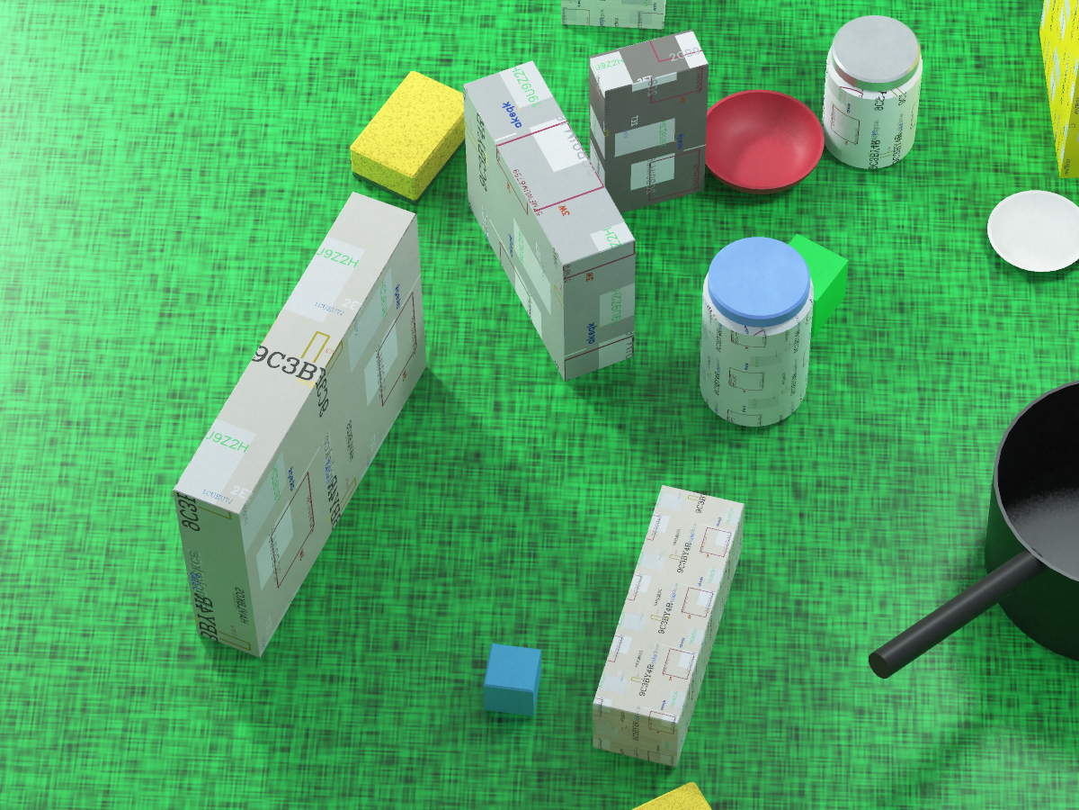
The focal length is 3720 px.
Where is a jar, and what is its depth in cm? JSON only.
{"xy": [755, 331], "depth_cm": 293.4}
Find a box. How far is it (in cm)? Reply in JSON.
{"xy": [303, 425], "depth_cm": 282.8}
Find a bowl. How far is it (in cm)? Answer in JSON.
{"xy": [1036, 230], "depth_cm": 315.1}
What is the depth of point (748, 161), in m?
3.198
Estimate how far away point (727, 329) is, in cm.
294.1
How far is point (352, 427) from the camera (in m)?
2.950
